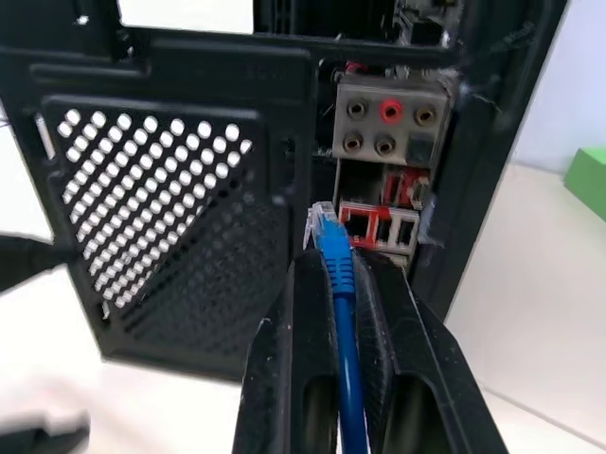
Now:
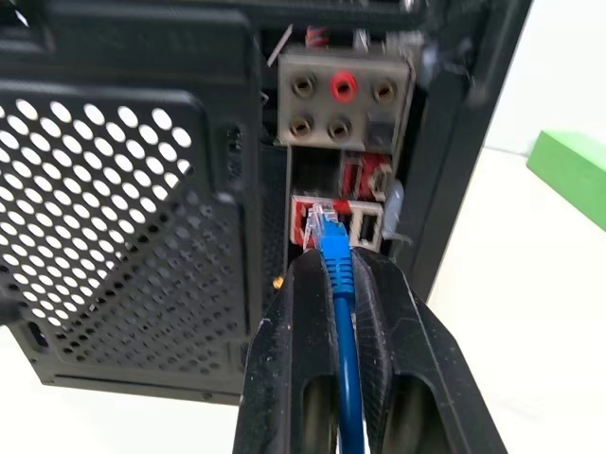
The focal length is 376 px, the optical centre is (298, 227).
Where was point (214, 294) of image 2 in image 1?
[261, 286]
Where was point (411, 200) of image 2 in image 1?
[440, 209]
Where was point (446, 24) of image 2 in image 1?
[478, 60]
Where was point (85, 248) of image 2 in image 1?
[153, 239]
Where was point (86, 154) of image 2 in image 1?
[166, 159]
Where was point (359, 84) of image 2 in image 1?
[404, 109]
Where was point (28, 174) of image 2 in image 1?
[116, 174]
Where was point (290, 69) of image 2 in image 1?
[345, 95]
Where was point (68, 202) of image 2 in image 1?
[144, 199]
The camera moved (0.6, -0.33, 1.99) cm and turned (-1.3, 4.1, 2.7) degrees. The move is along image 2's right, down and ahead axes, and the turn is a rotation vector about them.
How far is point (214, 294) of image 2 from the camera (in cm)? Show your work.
Same point in image 1: (261, 286)
Lens distortion: small
With the camera's turn undone = (261, 286) rotated by (1.3, -4.1, -2.7) degrees = (236, 280)
Shift in x = 236 - 214 = 22 px
Pixels from centre = 236 - 298 = -62 px
Depth = (focal length * move right - pixels from centre * move ahead) / shift = (376 * 0.6 - (-62) * 1.99) / 22 = (225.6 - (-123.38)) / 22 = 348.98 / 22 = 15.9 cm
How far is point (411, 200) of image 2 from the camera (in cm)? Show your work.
Same point in image 1: (440, 209)
Lens distortion: small
With the camera's turn undone = (440, 209) rotated by (1.3, -4.1, -2.7) degrees = (409, 195)
Shift in y = 195 - 200 = -5 px, too small to triangulate
Estimated depth: about 12.7 cm
